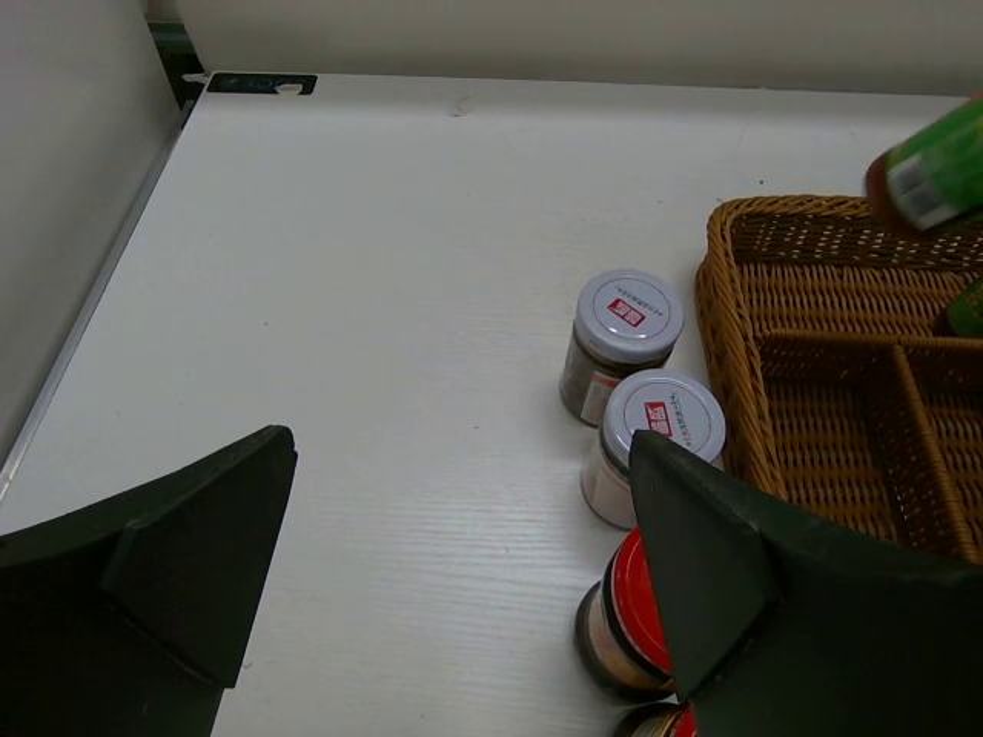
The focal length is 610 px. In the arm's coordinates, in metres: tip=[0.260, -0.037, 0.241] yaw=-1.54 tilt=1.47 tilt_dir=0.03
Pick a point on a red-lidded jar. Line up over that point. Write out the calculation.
Red-lidded jar: pixel (619, 637)
Where the gripper would land: (460, 627)
Gap right in the image ≈ 0.064 m
Gap up in the image ≈ -0.024 m
Image right, in the arm's axes = (cos(yaw), sin(yaw)) = (cos(-1.54), sin(-1.54)) = (0.031, -1.000)
Image up, in the arm's axes = (-sin(yaw), cos(yaw)) = (1.000, 0.031)
Move = gap right · image right + gap up · image up = 0.064 · (0.031, -1.000) + (-0.024) · (1.000, 0.031) = (-0.022, -0.065) m
Goal = tip + move = (0.260, -0.037) + (-0.022, -0.065) = (0.238, -0.102) m
Length of the move = √((-0.022)² + (-0.065)²) = 0.069 m
Lined up to begin with (within 0.02 m)? 0.069 ≥ 0.02, so no
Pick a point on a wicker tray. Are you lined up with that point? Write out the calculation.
Wicker tray: pixel (854, 410)
Where the gripper would land: (460, 627)
Gap right in the image ≈ 0.266 m
Gap up in the image ≈ 0.138 m
Image right, in the arm's axes = (cos(yaw), sin(yaw)) = (cos(-1.54), sin(-1.54)) = (0.031, -1.000)
Image up, in the arm's axes = (-sin(yaw), cos(yaw)) = (1.000, 0.031)
Move = gap right · image right + gap up · image up = 0.266 · (0.031, -1.000) + 0.138 · (1.000, 0.031) = (0.146, -0.262) m
Goal = tip + move = (0.260, -0.037) + (0.146, -0.262) = (0.406, -0.299) m
Length of the move = √(0.146² + (-0.262)²) = 0.300 m
Lined up (within 0.02 m)? 0.300 ≥ 0.02, so no
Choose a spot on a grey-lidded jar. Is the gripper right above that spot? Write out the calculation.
Grey-lidded jar: pixel (625, 330)
Where the gripper would land: (460, 627)
Gap right in the image ≈ 0.089 m
Gap up in the image ≈ 0.138 m
Image right, in the arm's axes = (cos(yaw), sin(yaw)) = (cos(-1.54), sin(-1.54)) = (0.031, -1.000)
Image up, in the arm's axes = (-sin(yaw), cos(yaw)) = (1.000, 0.031)
Move = gap right · image right + gap up · image up = 0.089 · (0.031, -1.000) + 0.138 · (1.000, 0.031) = (0.141, -0.085) m
Goal = tip + move = (0.260, -0.037) + (0.141, -0.085) = (0.401, -0.122) m
Length of the move = √(0.141² + (-0.085)²) = 0.165 m
Lined up (within 0.02 m)? 0.165 ≥ 0.02, so no
